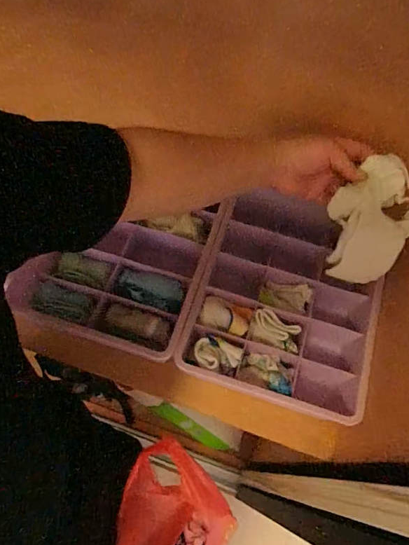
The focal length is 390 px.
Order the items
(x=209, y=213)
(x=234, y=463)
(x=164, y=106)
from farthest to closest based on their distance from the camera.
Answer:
(x=234, y=463) > (x=209, y=213) > (x=164, y=106)

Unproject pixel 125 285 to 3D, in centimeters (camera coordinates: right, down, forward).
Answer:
(-11.1, 1.9, 54.5)

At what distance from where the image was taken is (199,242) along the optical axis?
57.3 centimetres

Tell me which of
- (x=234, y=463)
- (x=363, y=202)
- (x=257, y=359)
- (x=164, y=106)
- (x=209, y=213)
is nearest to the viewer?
(x=164, y=106)

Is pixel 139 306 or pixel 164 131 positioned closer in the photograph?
pixel 164 131

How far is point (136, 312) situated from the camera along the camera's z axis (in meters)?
0.530

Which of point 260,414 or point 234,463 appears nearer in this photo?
point 260,414

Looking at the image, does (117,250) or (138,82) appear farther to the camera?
(117,250)

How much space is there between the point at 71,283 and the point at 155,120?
0.260 metres

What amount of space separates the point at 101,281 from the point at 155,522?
368mm

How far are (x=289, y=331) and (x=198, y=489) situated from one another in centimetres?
24.0

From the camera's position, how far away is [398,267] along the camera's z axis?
515 mm

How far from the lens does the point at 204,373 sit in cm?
47.3

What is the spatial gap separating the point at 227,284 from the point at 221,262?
0.112ft

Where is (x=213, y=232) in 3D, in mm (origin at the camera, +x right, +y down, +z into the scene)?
(12, -58, 577)

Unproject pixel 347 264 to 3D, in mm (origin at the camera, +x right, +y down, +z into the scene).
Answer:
(176, -9, 489)

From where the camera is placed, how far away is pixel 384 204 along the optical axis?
464 millimetres

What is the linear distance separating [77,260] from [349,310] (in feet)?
1.296

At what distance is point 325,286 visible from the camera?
0.554 metres

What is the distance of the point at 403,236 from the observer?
45.7 cm

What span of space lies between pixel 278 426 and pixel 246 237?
0.887 feet

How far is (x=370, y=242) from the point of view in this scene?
1.540ft

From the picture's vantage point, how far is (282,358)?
1.696 ft
